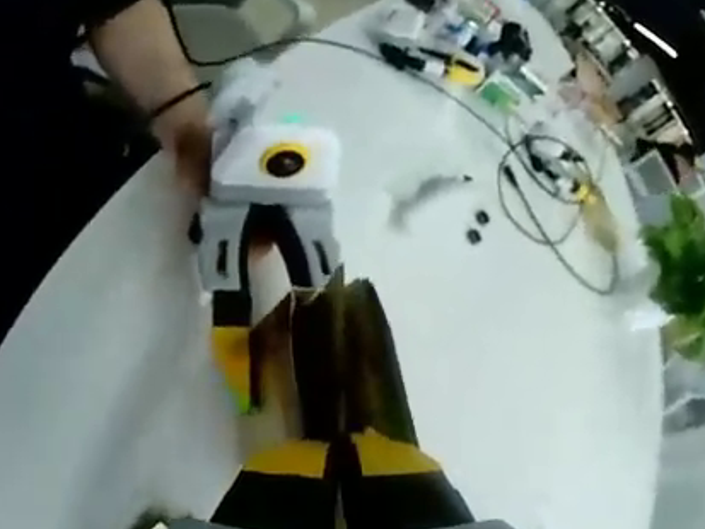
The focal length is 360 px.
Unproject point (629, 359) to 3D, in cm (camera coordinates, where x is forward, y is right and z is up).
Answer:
(62.8, 63.3, -20.9)

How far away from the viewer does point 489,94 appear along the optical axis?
66.9 cm

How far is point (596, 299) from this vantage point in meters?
0.617

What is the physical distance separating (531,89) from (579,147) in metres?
0.404

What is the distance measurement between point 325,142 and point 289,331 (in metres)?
0.111

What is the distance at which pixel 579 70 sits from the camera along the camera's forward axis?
42.33 inches

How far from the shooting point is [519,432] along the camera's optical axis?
37.8cm

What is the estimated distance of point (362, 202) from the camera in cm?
39.2

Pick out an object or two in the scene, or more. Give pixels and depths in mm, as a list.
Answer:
- mask box [335,350]: 126 mm
- table [511,323]: 440 mm

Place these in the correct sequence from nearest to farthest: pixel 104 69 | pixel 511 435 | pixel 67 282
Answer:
pixel 67 282
pixel 104 69
pixel 511 435

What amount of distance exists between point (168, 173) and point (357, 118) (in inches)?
10.17

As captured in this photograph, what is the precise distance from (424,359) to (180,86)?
0.351 m

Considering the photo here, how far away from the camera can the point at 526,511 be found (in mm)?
338

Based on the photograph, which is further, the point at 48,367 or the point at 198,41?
the point at 198,41

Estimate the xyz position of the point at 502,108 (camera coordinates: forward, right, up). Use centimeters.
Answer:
(69.4, 33.1, 34.2)

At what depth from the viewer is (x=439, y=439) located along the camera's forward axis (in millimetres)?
322

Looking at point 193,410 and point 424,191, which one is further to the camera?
point 424,191

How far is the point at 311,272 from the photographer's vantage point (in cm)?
22.6
